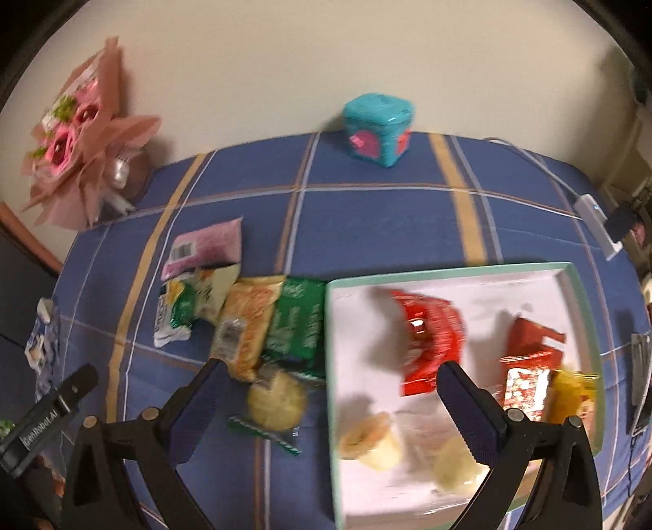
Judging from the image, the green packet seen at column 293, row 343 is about 8.5 centimetres long.
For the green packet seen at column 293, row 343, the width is 4.5 centimetres.
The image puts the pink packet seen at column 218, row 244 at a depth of 25.0 centimetres.
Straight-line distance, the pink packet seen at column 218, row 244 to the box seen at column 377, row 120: 23.5 centimetres.
